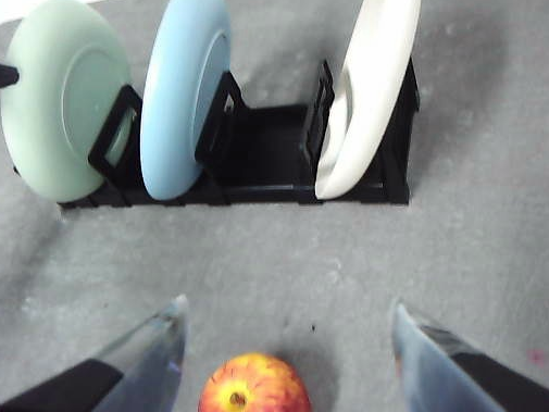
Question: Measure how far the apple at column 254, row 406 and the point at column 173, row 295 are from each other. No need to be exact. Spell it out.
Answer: One hundred seventy-six millimetres

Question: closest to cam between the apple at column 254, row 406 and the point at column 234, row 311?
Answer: The apple at column 254, row 406

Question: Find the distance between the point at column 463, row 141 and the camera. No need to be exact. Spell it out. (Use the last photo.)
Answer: Four hundred twenty-four millimetres

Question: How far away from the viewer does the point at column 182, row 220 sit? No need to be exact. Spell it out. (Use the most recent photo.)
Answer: Five hundred two millimetres

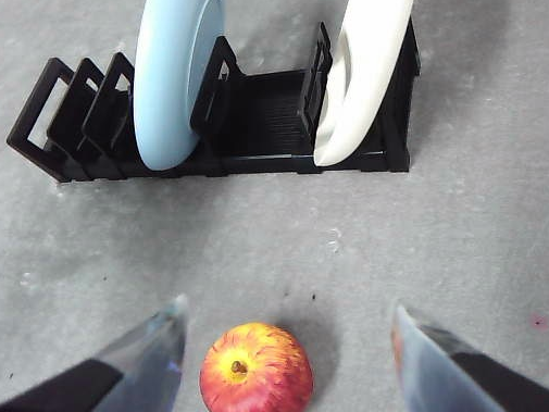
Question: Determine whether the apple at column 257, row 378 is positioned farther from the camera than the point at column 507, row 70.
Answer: Nope

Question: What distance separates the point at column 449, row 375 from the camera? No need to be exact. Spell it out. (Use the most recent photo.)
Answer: One hundred two millimetres

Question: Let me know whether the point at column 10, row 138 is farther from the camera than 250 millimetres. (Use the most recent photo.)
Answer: Yep

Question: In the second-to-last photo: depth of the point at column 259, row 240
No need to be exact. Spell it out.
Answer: Four hundred fifty-one millimetres

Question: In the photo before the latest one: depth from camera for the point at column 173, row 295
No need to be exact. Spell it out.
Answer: Four hundred fifty-five millimetres

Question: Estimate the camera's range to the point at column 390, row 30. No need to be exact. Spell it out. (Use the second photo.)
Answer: Two hundred eighty millimetres

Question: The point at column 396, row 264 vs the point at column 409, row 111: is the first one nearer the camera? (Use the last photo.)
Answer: Yep

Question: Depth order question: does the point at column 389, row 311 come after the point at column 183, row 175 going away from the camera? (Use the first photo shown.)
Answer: Nope

